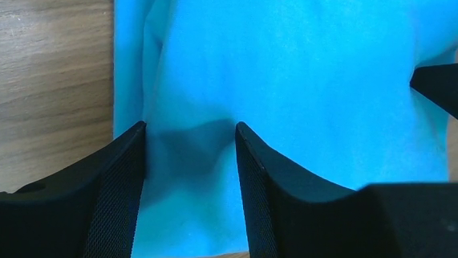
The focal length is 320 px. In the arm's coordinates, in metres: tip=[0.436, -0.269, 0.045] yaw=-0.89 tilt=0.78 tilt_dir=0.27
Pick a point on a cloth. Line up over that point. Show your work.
Cloth: at (280, 13)
Going straight down, the gripper lands at: (189, 129)
Error right in the image ~ 0.049 m
Error up in the image ~ 0.054 m
Image right, in the arm's axes = (cos(yaw), sin(yaw)) = (cos(-0.89), sin(-0.89)) = (0.629, -0.777)
Image up, in the arm's axes = (-sin(yaw), cos(yaw)) = (0.777, 0.629)
Move = error right * image right + error up * image up = 0.049 * (0.629, -0.777) + 0.054 * (0.777, 0.629) = (0.073, -0.004) m
Goal = tip + move = (0.436, -0.269) + (0.073, -0.004) = (0.509, -0.273) m
Length of the move = sqrt(0.073**2 + (-0.004)**2) = 0.073 m
Lined up to begin with (within 0.02 m)? 0.073 >= 0.02, so no
